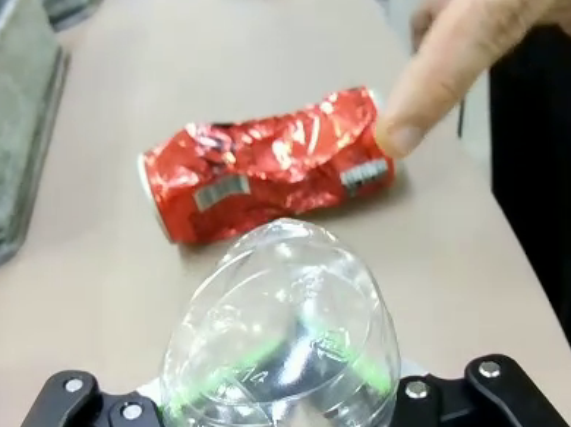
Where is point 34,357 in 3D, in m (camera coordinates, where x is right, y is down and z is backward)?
(-0.129, 0.076, -0.253)

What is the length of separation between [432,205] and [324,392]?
6.91 inches

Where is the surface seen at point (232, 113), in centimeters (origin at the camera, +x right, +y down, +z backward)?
(-3.6, -6.7, -35.8)

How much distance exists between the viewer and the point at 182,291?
0.264 m

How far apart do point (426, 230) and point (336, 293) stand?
0.144m

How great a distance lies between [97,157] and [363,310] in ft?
0.933

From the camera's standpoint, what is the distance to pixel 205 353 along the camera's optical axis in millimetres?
122

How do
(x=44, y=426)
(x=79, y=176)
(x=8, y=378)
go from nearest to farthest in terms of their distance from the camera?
1. (x=44, y=426)
2. (x=8, y=378)
3. (x=79, y=176)

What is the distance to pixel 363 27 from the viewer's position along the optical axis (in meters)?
0.402

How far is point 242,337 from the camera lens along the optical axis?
12.3 centimetres

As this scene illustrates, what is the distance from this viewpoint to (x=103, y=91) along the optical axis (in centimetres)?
41.9

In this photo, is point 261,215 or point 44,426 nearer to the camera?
point 44,426

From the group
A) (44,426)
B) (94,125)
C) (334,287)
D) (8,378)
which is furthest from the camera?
(94,125)

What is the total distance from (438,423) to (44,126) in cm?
37.6

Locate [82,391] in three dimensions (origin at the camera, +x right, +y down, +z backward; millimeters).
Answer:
(-44, 39, -109)

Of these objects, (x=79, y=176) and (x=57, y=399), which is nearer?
(x=57, y=399)

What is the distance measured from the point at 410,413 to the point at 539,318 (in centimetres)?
14.1

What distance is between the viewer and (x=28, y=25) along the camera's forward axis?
15.64 inches

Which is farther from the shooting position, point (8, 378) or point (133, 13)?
point (133, 13)

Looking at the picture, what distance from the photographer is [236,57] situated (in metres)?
0.408

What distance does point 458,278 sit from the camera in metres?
0.237

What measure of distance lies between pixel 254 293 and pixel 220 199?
0.131m

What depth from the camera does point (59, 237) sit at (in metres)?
0.309
